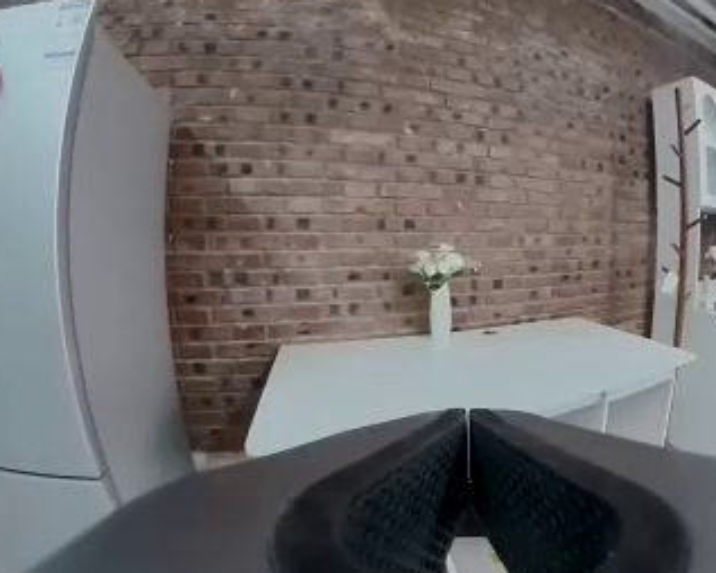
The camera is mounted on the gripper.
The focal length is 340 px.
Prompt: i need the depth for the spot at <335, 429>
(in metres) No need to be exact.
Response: 0.66 metres

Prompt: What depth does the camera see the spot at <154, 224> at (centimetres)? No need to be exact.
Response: 98 centimetres

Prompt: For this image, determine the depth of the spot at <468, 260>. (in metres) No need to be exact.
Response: 1.23 metres

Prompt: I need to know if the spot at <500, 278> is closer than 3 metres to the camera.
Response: yep

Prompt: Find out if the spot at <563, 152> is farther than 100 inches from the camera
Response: nope

